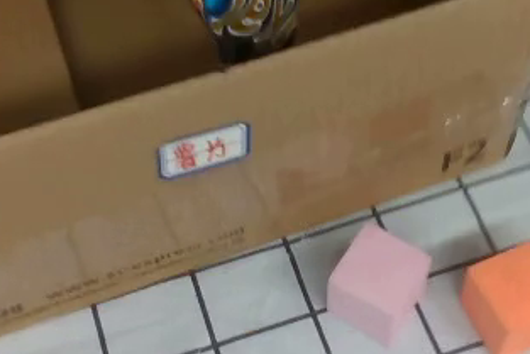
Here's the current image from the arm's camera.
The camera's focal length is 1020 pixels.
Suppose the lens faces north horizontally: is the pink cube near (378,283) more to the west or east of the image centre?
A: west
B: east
B
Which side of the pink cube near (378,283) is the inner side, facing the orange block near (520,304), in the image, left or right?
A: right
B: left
A
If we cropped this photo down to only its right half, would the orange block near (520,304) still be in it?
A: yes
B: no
A
